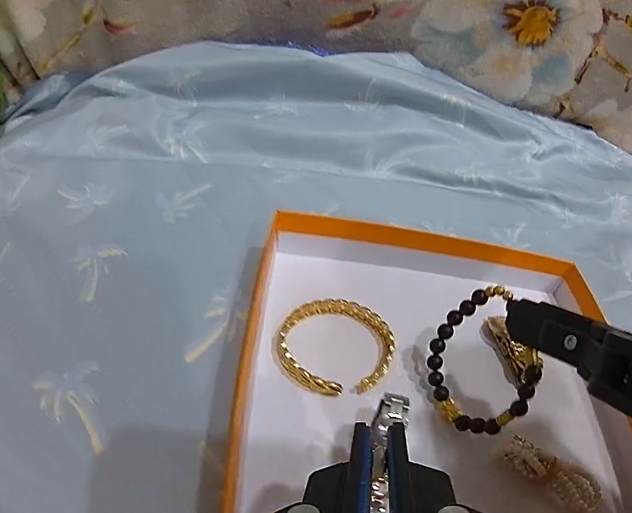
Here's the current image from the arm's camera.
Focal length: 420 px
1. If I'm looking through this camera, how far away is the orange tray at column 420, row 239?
Looks like 25.0 cm.
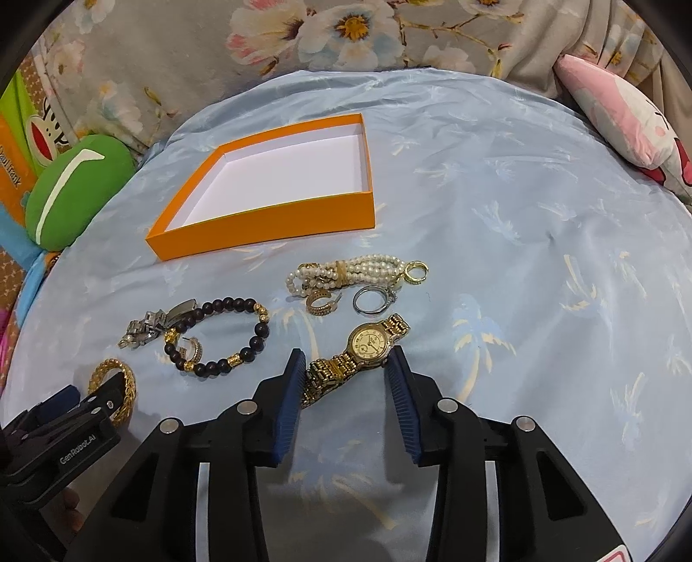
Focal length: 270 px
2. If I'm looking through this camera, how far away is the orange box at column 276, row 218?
Looks like 18.1 cm.
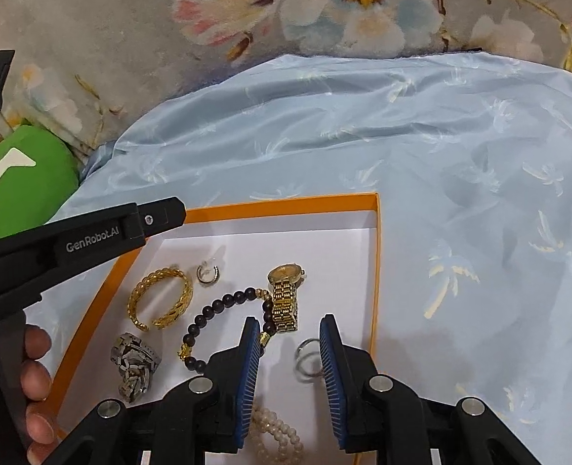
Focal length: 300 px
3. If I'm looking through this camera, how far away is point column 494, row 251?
Looks like 16.5 cm.
